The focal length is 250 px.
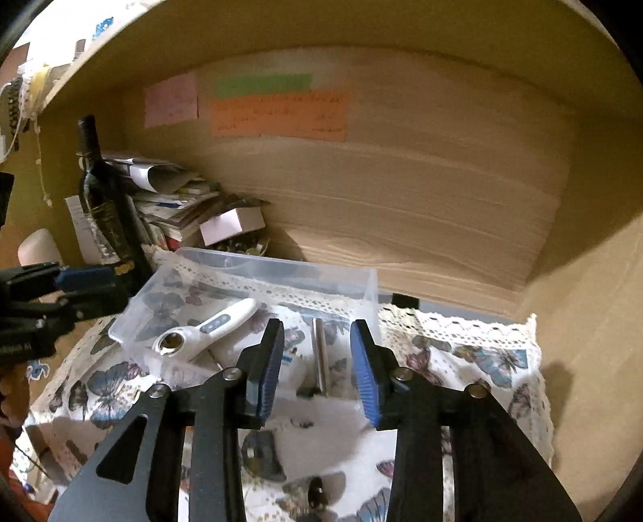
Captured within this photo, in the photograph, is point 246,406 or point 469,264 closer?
point 246,406

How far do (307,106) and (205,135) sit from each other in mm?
177

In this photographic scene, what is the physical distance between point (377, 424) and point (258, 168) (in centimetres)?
35.3

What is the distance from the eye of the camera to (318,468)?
0.16m

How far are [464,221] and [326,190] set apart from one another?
194 millimetres

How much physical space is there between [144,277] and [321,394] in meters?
0.32

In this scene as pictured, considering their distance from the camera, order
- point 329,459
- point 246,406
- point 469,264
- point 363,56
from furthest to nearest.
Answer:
point 469,264 > point 363,56 > point 329,459 > point 246,406

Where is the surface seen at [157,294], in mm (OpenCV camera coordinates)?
(-205, 42, 263)

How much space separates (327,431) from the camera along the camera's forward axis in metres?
0.19

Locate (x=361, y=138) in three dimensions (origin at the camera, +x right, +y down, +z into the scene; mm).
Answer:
(50, -152, 281)

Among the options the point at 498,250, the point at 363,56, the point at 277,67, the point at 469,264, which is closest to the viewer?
the point at 363,56

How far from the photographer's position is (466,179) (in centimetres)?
26.2

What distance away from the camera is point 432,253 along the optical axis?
33.4cm

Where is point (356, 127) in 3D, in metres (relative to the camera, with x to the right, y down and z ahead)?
(0.043, -0.164, 0.274)

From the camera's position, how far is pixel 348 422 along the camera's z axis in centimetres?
20.1

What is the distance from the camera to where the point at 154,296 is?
0.26 m

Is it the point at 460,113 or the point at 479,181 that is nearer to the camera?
the point at 460,113

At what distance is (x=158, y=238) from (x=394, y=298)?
14.30 inches

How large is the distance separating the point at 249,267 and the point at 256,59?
288mm

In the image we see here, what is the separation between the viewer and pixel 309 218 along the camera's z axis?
36.6 centimetres

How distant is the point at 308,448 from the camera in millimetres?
179

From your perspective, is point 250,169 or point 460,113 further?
point 250,169

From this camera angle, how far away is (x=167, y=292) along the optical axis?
0.953ft
